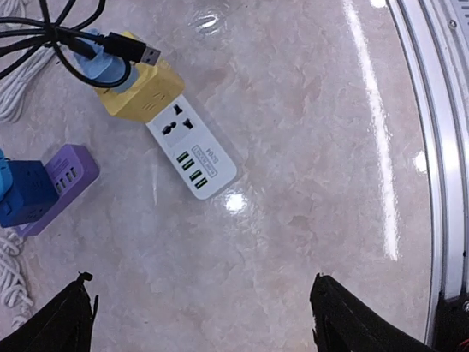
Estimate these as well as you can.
### Which half of the photo would a careless crop have to discard to lose the purple power strip at pixel x=73, y=170, left or right?
a) left
b) right
a)

### If someone wants the gripper to touch the purple power strip at pixel x=73, y=170, which way, right or left, should they move it in the camera's view?
a) left
b) right
a)

### Would turning the camera to the right make the light blue plug at pixel x=105, y=68 drift toward the edge of the frame?
a) no
b) yes
b)

### If a depth image from this camera shows near things brighter, would the purple power strip at pixel x=73, y=170 appear brighter than the light blue plug at pixel x=105, y=68?
a) yes
b) no
b)

### If a second camera were placed far out along the first camera's view direction, facing back at it, which object would it see as more distant, the purple power strip at pixel x=73, y=170 or the light blue plug at pixel x=105, y=68?
a) the purple power strip
b) the light blue plug
b)

